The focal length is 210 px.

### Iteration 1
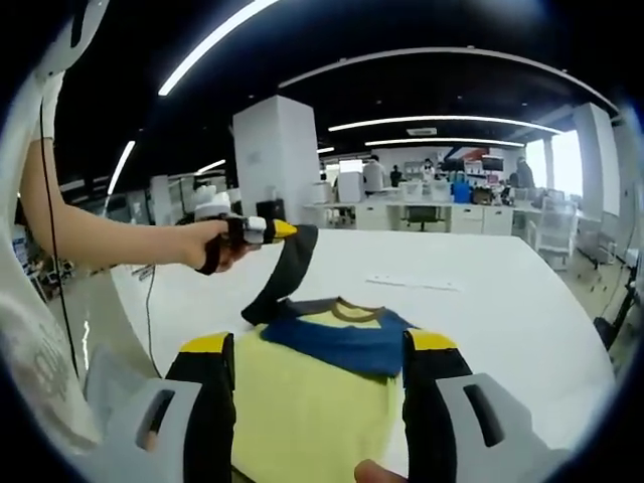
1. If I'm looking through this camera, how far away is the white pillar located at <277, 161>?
296.7 centimetres.

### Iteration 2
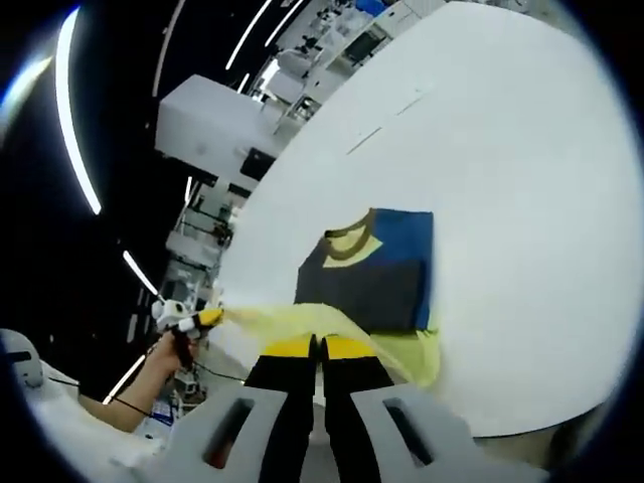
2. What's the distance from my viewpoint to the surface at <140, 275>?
428.2 centimetres.
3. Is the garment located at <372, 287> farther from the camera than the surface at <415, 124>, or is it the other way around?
The surface at <415, 124>.
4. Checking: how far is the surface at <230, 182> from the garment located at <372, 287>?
365.3 centimetres.
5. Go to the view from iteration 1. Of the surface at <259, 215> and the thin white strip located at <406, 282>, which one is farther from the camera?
The surface at <259, 215>.
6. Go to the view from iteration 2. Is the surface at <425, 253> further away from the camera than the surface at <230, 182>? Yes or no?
No.
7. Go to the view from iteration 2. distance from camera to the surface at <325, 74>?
174.5 centimetres.
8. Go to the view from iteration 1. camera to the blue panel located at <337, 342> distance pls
38.6 centimetres.
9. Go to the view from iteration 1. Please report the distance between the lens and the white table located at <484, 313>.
37.1 centimetres.
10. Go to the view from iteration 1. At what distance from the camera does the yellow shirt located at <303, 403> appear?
25.7 centimetres.
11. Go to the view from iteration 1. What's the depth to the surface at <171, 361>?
33.0 centimetres.
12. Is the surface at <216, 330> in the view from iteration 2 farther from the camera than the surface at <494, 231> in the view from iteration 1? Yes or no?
No.
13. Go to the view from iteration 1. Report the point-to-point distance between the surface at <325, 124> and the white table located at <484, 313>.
560.5 centimetres.
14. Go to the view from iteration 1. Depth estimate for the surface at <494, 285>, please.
46.2 centimetres.
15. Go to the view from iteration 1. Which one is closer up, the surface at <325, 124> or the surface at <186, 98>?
The surface at <186, 98>.
